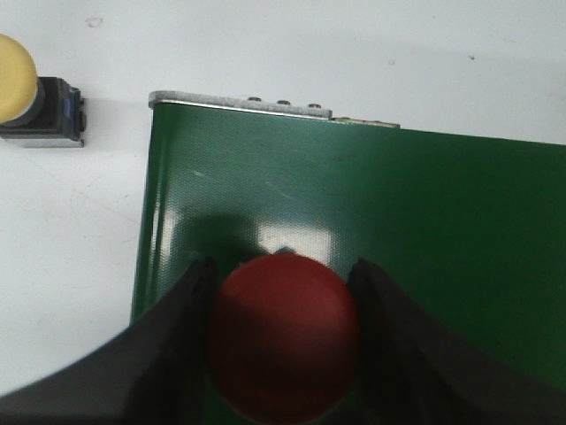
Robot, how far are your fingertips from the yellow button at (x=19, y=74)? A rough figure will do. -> 15 cm.
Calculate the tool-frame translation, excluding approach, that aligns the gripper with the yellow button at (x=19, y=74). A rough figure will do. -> 11 cm left, 5 cm up.
